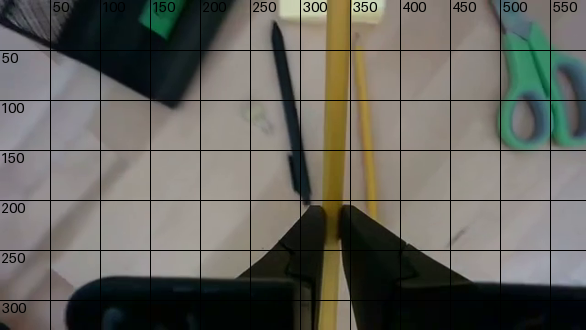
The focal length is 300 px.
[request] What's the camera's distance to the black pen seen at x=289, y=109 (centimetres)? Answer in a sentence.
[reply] From the viewpoint of this photo, the black pen seen at x=289, y=109 is 22.8 cm away.
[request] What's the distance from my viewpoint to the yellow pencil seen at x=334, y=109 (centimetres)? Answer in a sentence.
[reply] From the look of it, the yellow pencil seen at x=334, y=109 is 8.9 cm from the camera.
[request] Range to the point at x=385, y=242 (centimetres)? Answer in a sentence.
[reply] The camera's distance to the point at x=385, y=242 comes out to 7.3 cm.
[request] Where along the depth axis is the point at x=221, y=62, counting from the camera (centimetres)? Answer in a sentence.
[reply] Relative to the camera, the point at x=221, y=62 sits at a depth of 22.9 cm.
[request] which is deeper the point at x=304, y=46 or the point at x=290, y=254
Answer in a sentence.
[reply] Looking at the point at x=304, y=46 and the point at x=290, y=254, the one further back is the point at x=304, y=46.
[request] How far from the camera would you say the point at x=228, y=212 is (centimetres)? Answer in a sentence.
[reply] Seen from the camera, the point at x=228, y=212 lies at a depth of 23.5 cm.
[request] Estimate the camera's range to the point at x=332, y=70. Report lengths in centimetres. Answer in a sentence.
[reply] The point at x=332, y=70 has a depth from the camera of 8.6 cm.
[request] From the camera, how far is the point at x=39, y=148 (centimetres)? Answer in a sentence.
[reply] The camera's distance to the point at x=39, y=148 comes out to 23.1 cm.
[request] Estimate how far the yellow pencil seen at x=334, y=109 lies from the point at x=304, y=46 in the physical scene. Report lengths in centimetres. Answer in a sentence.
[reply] A straight line from the point at x=304, y=46 to the yellow pencil seen at x=334, y=109 would be 16.0 cm long.
